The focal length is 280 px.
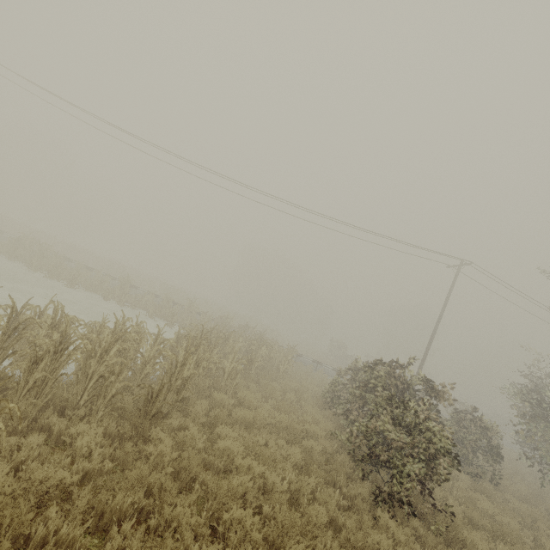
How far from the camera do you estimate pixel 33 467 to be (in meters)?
3.73

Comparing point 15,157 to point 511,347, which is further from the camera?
point 511,347

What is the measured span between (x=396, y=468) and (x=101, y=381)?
277 inches

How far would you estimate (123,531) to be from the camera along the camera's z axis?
11.8 ft

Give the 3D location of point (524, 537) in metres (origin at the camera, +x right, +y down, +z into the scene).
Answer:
(7.55, 7.94, 8.31)

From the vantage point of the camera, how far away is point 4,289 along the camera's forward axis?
1416cm

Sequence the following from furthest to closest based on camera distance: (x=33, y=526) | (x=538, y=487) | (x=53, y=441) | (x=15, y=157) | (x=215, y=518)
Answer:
1. (x=15, y=157)
2. (x=538, y=487)
3. (x=53, y=441)
4. (x=215, y=518)
5. (x=33, y=526)

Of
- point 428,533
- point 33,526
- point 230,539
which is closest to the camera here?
point 33,526

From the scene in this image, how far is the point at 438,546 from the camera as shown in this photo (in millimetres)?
5742

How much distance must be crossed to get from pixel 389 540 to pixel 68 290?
20.8 meters

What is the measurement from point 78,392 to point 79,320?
2223 millimetres

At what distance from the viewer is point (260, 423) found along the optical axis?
27.7ft

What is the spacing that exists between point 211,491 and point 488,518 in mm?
8073

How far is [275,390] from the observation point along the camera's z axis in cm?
1252

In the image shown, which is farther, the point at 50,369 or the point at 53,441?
the point at 50,369

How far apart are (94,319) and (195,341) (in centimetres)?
972

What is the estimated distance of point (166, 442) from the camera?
4930mm

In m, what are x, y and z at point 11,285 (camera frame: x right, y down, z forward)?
(-14.62, 0.60, 15.27)

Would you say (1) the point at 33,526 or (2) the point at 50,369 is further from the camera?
(2) the point at 50,369

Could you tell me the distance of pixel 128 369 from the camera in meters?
7.64
